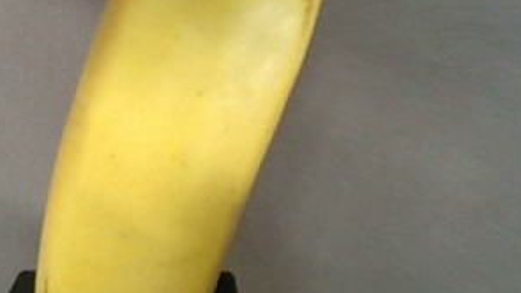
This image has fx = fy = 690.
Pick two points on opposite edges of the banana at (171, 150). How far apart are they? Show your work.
Physical span ≈ 3.5 cm
Opposite edges: (68, 121), (255, 174)
Span in the image = √((255 − 68)² + (174 − 121)²) = 194 px
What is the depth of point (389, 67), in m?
0.155
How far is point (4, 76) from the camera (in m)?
0.167
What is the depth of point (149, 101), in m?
0.112
